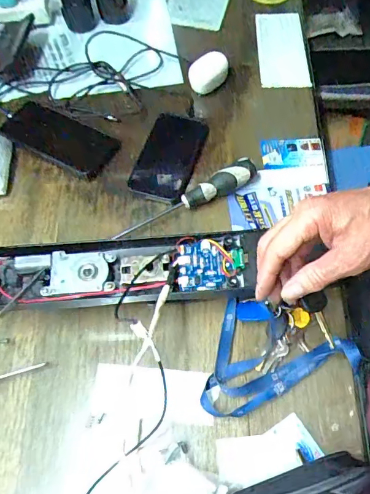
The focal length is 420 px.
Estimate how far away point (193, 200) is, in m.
0.527
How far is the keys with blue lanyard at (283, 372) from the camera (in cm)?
48.4
